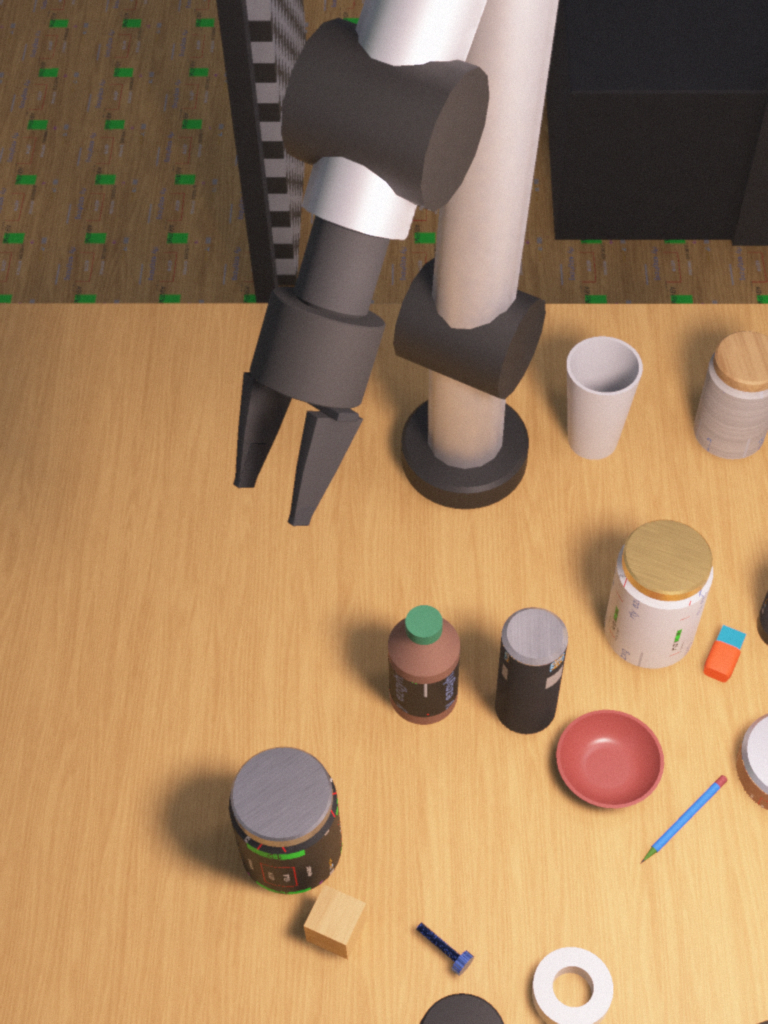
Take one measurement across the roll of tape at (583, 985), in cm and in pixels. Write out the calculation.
True span ≈ 6.0 cm
Opposite edges: (533, 985), (612, 985)
Apparent span = 612 - 533 = 79 px
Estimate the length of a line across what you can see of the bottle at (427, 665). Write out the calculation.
True span ≈ 5.8 cm
Opposite edges: (388, 665), (458, 665)
Apparent span = 458 - 388 = 70 px
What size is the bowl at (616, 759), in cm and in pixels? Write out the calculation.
True span ≈ 8.8 cm
Opposite edges: (557, 759), (663, 759)
Apparent span = 663 - 557 = 106 px
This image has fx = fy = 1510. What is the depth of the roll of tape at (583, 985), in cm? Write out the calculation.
Depth = focal length × true span / apparent span = 1510 × 6.0 / 79 = 114.7 cm
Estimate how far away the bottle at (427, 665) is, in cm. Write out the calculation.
Depth = focal length × true span / apparent span = 1510 × 5.8 / 70 = 125.1 cm
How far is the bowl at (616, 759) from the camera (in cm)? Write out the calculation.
Depth = focal length × true span / apparent span = 1510 × 8.8 / 106 = 125.4 cm
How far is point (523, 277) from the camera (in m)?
2.834
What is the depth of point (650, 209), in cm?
280.9
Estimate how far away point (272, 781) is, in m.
1.157
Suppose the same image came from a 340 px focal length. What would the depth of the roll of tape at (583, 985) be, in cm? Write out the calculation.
Depth = focal length × true span / apparent span = 340 × 6.0 / 79 = 25.8 cm
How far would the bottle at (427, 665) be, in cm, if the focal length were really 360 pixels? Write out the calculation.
Depth = focal length × true span / apparent span = 360 × 5.8 / 70 = 29.8 cm
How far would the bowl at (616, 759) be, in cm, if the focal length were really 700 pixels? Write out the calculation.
Depth = focal length × true span / apparent span = 700 × 8.8 / 106 = 58.1 cm
